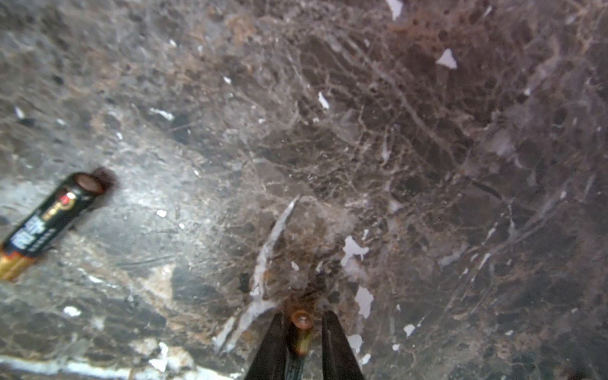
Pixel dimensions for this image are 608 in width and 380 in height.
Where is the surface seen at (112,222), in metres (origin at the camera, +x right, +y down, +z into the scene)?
(-0.072, 0.012, 0.084)

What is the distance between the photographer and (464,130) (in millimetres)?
94

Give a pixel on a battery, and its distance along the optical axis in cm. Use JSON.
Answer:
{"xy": [301, 339], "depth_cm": 9.1}

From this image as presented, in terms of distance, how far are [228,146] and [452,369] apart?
0.492 feet

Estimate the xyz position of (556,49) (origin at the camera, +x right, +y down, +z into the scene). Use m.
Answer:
(0.102, -0.053, 0.093)

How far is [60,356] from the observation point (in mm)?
90

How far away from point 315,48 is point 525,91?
0.290 feet

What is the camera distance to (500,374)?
12.0 cm

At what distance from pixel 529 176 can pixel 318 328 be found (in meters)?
0.114

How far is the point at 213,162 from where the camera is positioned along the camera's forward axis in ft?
0.278

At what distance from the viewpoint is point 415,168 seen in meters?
0.095

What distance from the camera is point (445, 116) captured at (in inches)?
3.64

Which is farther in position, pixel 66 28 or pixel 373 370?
pixel 373 370

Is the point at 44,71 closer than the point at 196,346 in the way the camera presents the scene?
Yes

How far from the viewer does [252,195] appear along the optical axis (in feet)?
0.291

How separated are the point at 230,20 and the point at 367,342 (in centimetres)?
13.7

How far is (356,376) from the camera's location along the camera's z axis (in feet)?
0.196
